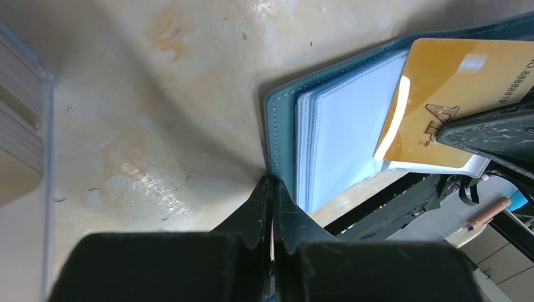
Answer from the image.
forward gap from the fingertips along the gripper's pointing direction to the orange-yellow credit card: 2.4 cm
side offset from the jaws to the wallet seen at x=321, y=160: Right 2.5 cm
the orange-yellow credit card horizontal side vs hand: Right
